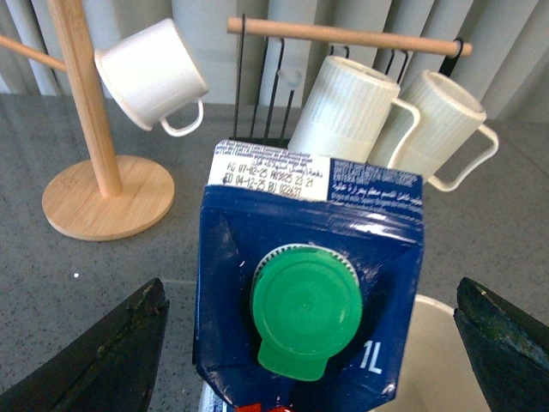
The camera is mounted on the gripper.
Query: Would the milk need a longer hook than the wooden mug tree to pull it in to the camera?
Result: no
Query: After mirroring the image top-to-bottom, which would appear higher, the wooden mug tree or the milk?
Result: the milk
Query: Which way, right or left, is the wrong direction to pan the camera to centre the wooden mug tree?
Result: right
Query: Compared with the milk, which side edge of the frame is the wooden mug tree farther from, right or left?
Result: right
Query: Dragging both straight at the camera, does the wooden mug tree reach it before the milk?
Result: no
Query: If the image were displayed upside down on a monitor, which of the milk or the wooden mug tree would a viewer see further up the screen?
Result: the milk
